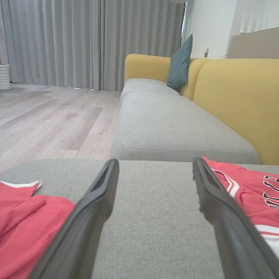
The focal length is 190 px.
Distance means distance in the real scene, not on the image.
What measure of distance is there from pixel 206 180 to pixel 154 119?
2.518 ft

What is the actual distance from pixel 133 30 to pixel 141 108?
2.919 meters

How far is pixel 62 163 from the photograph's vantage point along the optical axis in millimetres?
462

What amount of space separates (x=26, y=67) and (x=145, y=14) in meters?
2.304

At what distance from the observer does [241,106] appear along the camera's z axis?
89.8 centimetres

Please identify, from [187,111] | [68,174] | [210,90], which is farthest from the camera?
[210,90]

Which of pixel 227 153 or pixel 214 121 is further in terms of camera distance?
pixel 214 121

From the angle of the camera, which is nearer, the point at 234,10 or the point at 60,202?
the point at 60,202

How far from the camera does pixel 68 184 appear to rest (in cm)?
37.3

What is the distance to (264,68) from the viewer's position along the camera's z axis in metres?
0.791

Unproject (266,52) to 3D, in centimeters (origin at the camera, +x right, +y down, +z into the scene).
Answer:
(83.6, -58.0, 119.1)

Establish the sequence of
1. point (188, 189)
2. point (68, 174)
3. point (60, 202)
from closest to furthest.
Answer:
point (60, 202)
point (188, 189)
point (68, 174)

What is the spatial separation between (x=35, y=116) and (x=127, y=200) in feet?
6.246

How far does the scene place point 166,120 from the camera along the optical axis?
2.716 ft

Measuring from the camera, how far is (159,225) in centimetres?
27.7

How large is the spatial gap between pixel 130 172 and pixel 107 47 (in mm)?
3521

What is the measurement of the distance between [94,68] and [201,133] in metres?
3.228

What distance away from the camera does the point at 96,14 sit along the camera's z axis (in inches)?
128.32

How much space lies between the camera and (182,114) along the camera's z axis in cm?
95.5

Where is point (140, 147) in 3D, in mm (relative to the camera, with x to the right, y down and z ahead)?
(3, 27, 645)

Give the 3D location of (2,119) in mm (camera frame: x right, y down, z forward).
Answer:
(-1221, -174, 1769)

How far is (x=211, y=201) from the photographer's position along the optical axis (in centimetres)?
7.2
